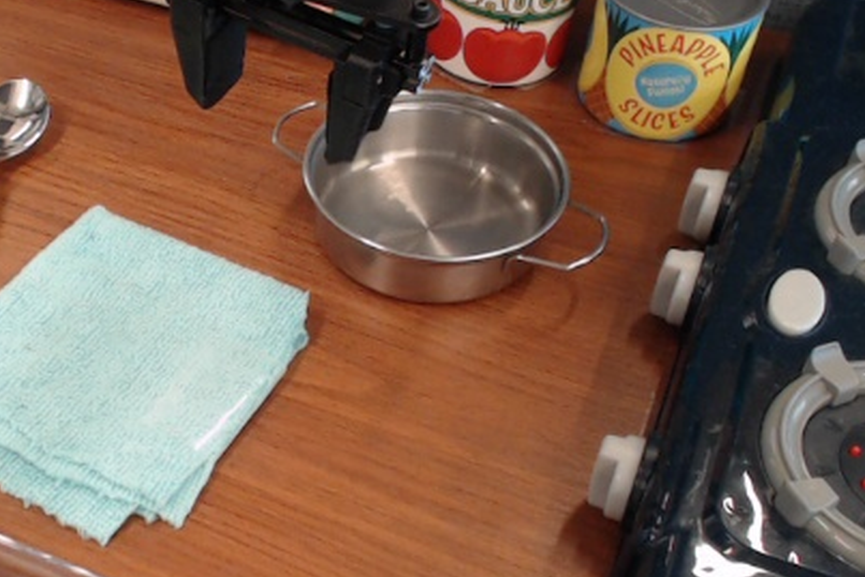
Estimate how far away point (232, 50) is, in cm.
46.4
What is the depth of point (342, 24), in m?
0.424
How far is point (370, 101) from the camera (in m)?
0.419
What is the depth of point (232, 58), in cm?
46.7
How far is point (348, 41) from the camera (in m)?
0.419
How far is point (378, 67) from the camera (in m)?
0.409
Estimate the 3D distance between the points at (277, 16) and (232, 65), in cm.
4.6
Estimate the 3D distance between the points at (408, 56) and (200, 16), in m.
0.073
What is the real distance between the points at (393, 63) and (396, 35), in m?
0.009
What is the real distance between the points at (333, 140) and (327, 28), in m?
0.039
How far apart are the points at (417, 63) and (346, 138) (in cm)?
3.8
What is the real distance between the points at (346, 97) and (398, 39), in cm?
2.5
